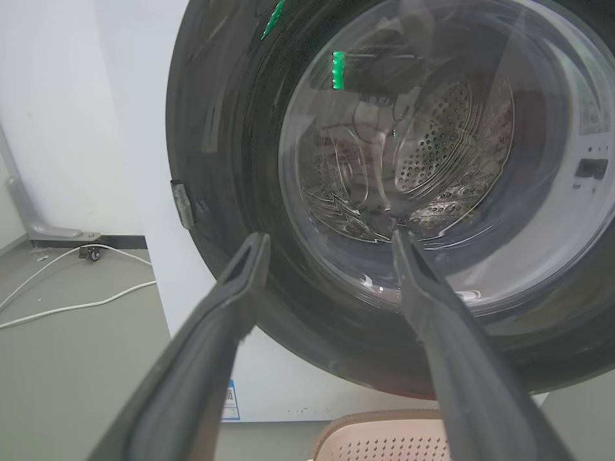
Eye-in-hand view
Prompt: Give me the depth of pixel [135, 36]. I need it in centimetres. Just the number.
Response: 27.2

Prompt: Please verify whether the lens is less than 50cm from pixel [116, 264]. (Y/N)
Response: N

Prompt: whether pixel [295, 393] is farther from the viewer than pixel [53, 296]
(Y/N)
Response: N

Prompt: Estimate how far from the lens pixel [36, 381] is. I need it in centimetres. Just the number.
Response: 67.7

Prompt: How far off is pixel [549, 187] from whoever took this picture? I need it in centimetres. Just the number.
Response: 34.8

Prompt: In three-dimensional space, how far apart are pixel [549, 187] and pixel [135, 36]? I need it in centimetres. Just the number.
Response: 45.6

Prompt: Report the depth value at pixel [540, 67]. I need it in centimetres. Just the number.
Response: 28.8

